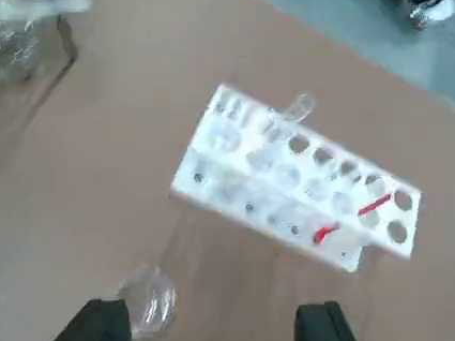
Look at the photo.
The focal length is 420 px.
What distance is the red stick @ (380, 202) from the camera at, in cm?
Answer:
approx. 33.6 centimetres
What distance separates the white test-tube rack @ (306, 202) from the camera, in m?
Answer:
approx. 0.358 metres
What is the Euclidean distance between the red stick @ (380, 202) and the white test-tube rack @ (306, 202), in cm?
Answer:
approx. 6.1 centimetres
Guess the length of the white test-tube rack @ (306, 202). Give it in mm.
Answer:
approx. 223 millimetres
